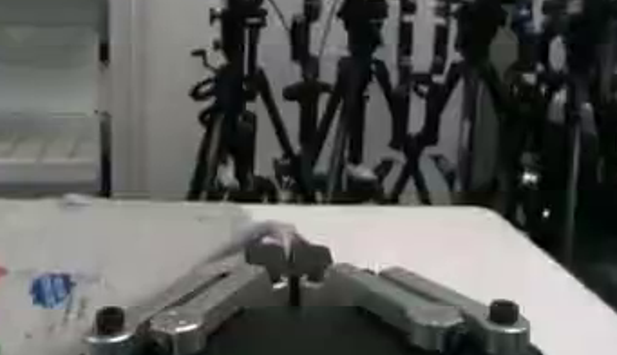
The distance between the lens and the spot at pixel (165, 55) is one hundred fifty-five centimetres.
Between the spot at pixel (512, 258) and the spot at pixel (321, 120), the one that lies farther from the camera is the spot at pixel (321, 120).
From where the picture was taken, the spot at pixel (0, 60) is about one hundred twenty-nine centimetres away.
The Euclidean distance from the spot at pixel (4, 162) to the spot at pixel (0, 60) measures forty-one centimetres.
The spot at pixel (4, 162) lies at roughly one hundred centimetres from the camera.
